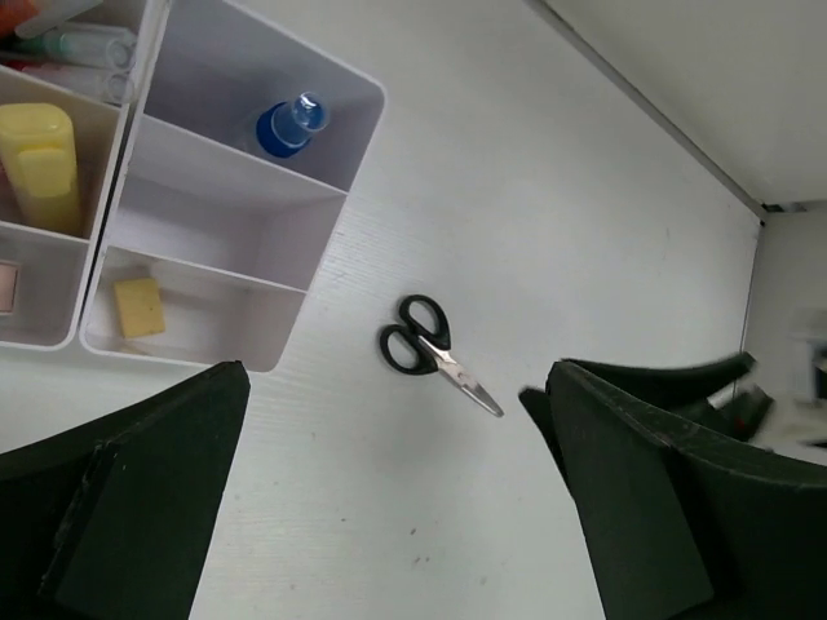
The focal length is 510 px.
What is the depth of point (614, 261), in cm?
57.3
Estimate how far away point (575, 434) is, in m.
0.13
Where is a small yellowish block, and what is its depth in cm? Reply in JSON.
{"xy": [136, 296], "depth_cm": 28.3}
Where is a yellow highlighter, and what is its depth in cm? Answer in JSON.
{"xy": [39, 158], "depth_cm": 17.6}
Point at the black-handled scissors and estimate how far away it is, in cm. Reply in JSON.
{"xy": [432, 345], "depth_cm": 42.0}
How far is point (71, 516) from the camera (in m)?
0.07
